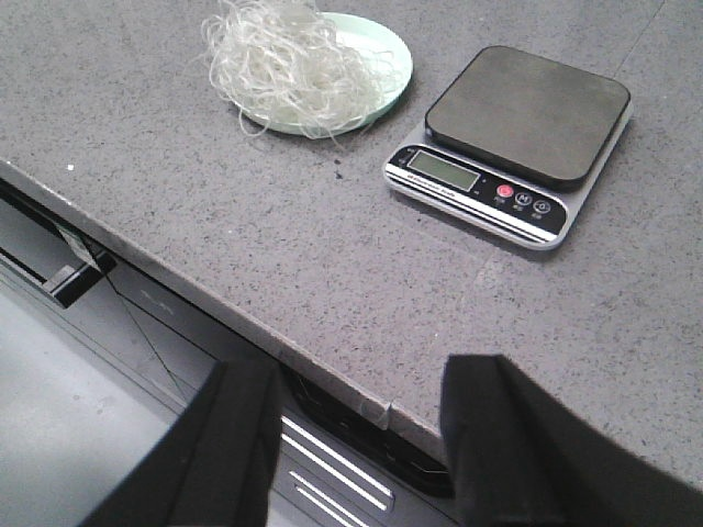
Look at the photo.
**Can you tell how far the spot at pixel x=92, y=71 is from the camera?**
about 55.4 cm

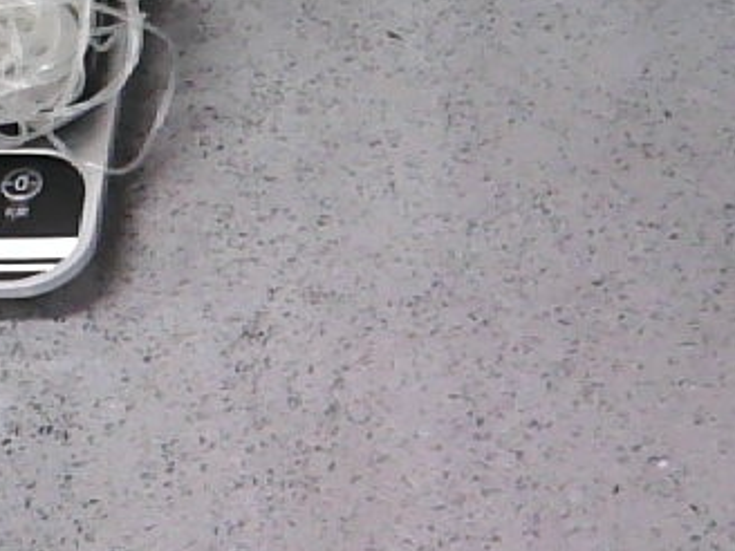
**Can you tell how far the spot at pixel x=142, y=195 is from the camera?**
about 36.2 cm

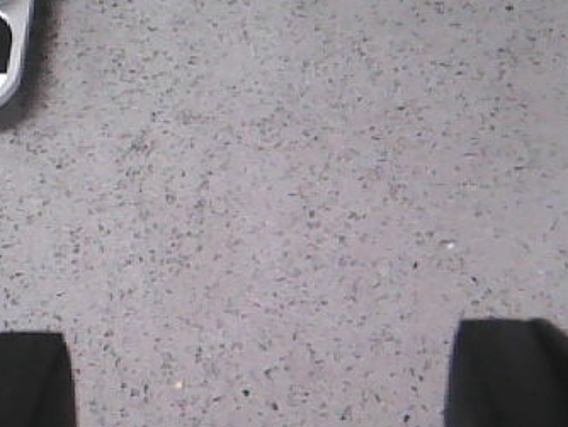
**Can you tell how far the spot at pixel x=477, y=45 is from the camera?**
about 35.4 cm

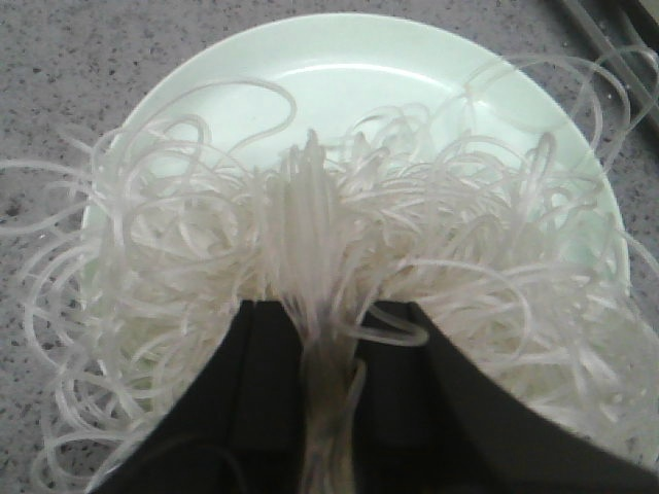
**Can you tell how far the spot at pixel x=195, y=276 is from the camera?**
about 15.3 cm

